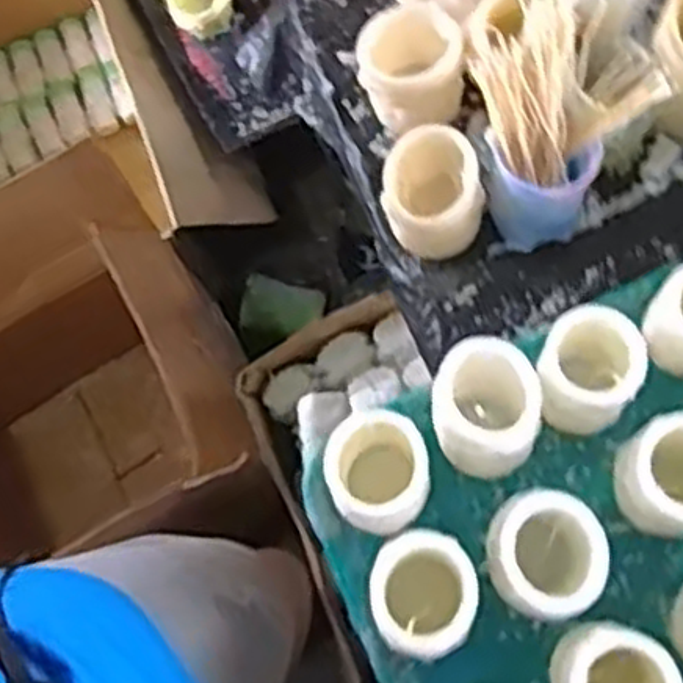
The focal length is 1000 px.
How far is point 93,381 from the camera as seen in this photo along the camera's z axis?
1.442m

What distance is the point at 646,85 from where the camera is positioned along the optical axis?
1.993 feet

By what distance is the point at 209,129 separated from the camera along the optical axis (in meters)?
1.302

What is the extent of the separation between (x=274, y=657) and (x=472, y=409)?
0.869 ft

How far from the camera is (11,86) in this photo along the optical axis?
4.934 ft

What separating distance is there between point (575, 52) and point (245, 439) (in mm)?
527

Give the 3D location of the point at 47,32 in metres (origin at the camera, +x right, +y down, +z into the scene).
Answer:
(-0.443, -0.471, 1.509)

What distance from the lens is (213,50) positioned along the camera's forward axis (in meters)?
1.333

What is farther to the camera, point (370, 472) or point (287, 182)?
point (287, 182)

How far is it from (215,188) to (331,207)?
213mm

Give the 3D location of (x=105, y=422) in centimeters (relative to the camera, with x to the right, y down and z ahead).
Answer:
(-31.9, 10.2, 144.4)

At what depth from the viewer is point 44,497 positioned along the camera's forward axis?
4.737ft

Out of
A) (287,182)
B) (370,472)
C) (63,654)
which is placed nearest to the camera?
(63,654)

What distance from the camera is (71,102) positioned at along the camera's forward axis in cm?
150.1

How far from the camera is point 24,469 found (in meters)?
1.449

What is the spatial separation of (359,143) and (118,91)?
847 mm

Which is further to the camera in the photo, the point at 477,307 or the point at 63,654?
the point at 477,307

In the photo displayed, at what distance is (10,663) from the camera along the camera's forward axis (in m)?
0.528

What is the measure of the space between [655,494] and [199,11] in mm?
948

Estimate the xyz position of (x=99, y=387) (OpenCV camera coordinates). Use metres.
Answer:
(-0.329, 0.056, 1.443)

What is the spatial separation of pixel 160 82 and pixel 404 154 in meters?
0.746

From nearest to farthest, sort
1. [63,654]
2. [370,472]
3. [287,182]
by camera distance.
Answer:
[63,654]
[370,472]
[287,182]
